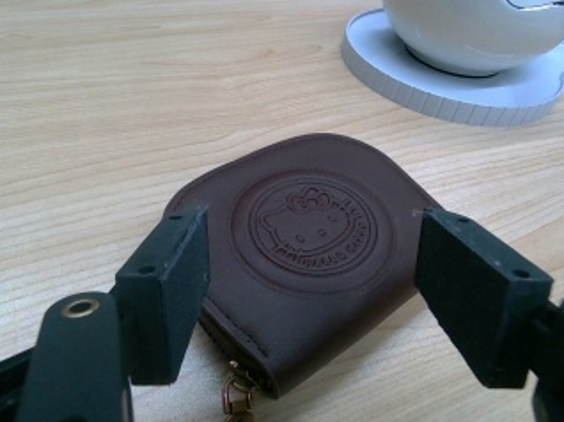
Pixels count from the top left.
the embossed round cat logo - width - 48 mm
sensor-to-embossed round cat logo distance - 146 mm
